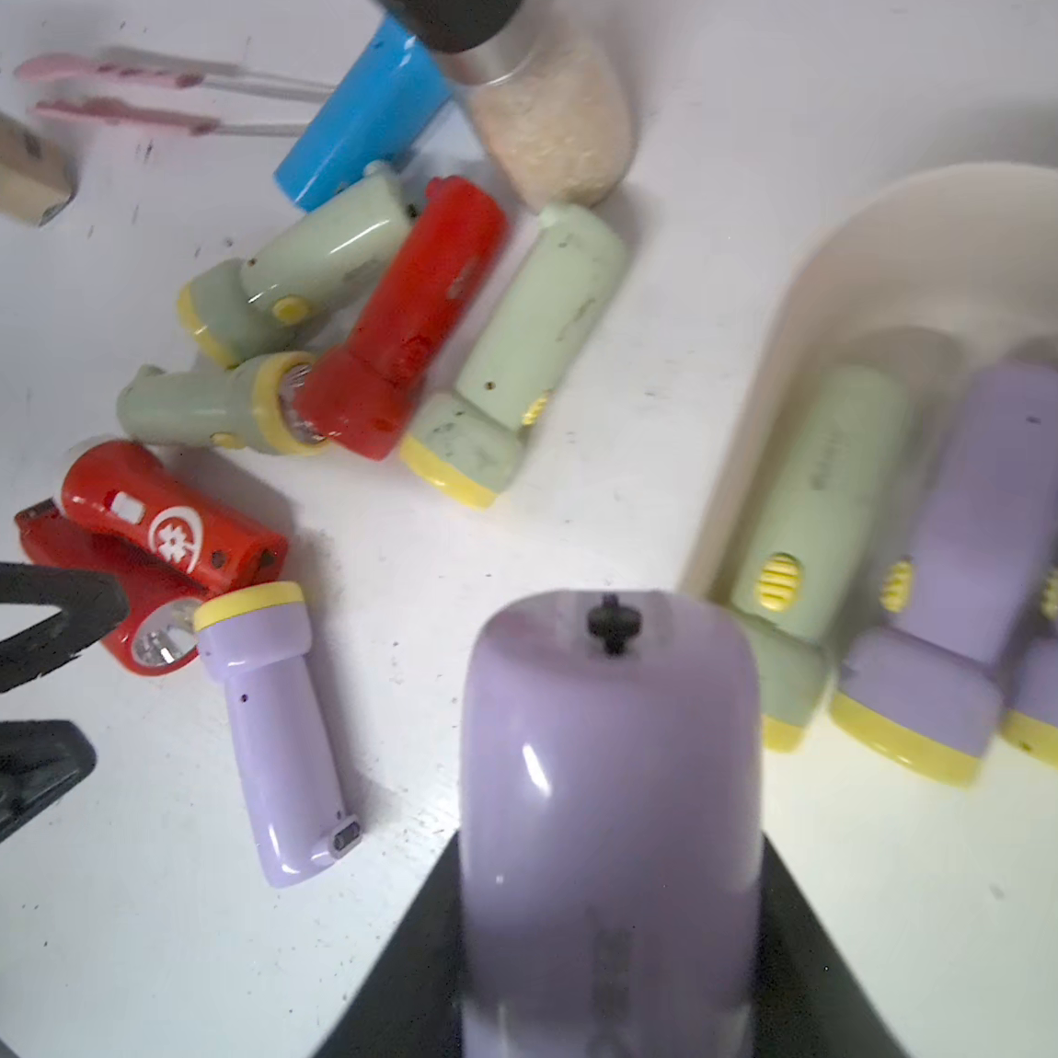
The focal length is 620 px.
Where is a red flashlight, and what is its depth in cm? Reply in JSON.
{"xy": [365, 380], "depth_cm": 26.7}
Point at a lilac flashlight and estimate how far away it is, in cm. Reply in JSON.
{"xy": [255, 629], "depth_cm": 27.5}
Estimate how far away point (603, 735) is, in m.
0.063
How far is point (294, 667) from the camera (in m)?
0.287
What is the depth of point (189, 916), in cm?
32.0
